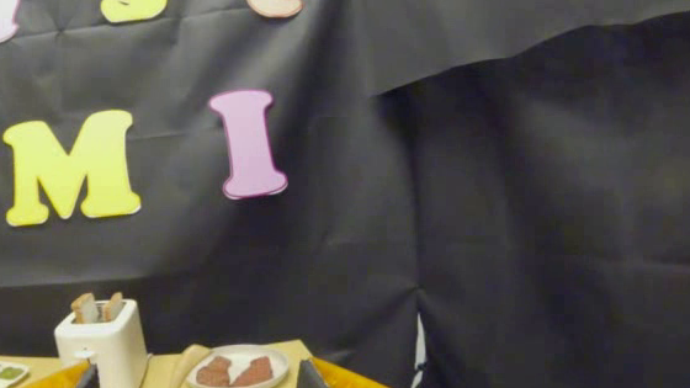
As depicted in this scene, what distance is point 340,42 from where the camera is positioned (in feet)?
3.71

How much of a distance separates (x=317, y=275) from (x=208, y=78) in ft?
2.19

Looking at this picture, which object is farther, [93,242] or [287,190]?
[287,190]

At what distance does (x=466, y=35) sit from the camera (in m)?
0.82

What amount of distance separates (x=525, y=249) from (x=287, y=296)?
61.8 centimetres

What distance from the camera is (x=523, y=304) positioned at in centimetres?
80.9

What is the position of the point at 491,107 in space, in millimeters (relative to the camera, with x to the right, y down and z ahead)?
(358, -221, 871)

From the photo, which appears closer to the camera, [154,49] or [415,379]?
[154,49]

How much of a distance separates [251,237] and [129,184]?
0.35m

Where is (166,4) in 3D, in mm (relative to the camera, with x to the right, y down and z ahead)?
(-469, -657, 975)

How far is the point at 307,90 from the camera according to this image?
3.494 feet

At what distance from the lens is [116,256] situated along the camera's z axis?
2.732ft

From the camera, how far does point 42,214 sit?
2.507 ft

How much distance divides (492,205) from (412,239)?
29.8 centimetres

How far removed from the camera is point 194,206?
92.2 centimetres

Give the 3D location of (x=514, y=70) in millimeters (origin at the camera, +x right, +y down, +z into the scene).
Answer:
(406, -300, 795)

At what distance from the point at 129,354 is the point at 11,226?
0.54 m

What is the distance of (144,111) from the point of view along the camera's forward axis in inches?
36.17

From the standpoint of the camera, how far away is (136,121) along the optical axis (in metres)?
0.91

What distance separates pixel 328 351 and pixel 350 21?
111.2 cm
